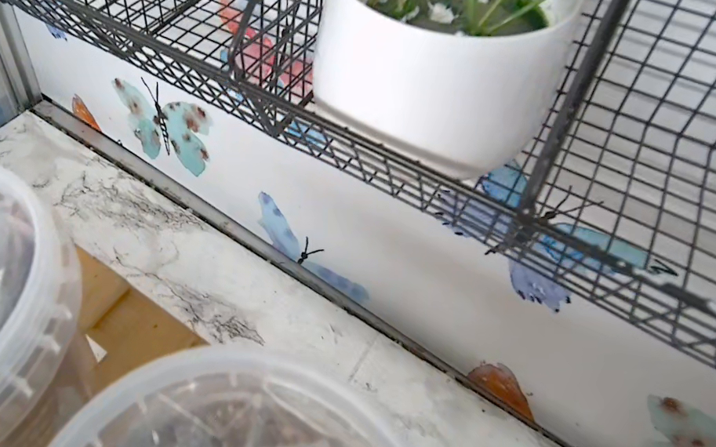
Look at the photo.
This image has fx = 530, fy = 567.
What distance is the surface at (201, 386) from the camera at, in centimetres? approx. 8.5 cm
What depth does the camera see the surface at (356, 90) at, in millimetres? approx. 201 mm
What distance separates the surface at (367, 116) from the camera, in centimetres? approx. 20.2 cm
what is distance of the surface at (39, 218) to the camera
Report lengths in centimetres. approx. 9.9 cm
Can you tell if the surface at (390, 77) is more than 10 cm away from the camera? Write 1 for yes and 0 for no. 1
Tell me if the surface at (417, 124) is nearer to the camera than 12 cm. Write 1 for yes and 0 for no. 0
